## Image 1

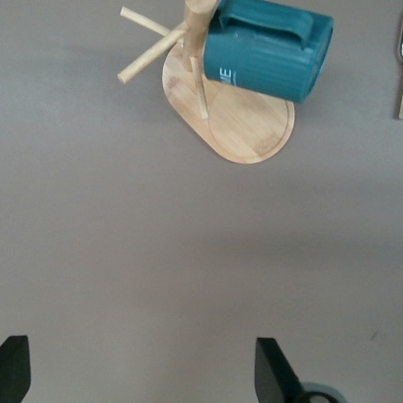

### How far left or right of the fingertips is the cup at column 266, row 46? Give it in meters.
right by 0.095 m

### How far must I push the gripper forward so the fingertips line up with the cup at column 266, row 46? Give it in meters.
0.172 m

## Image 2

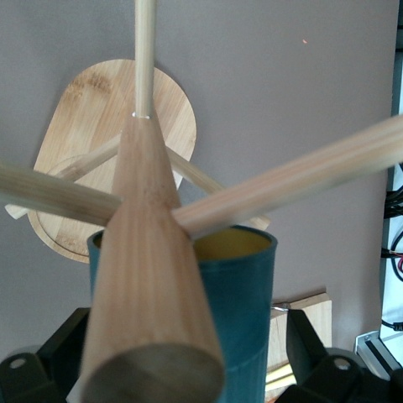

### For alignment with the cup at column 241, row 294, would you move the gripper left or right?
right

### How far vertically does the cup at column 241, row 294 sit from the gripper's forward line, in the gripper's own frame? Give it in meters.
up by 0.038 m

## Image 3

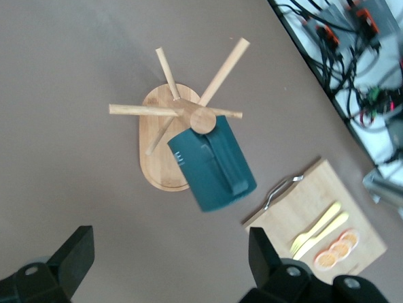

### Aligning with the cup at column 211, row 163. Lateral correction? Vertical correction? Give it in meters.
right by 0.035 m / up by 0.029 m

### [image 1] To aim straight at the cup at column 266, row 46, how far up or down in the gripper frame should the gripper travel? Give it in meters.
up by 0.189 m

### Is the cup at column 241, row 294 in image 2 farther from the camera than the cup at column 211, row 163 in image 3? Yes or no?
no

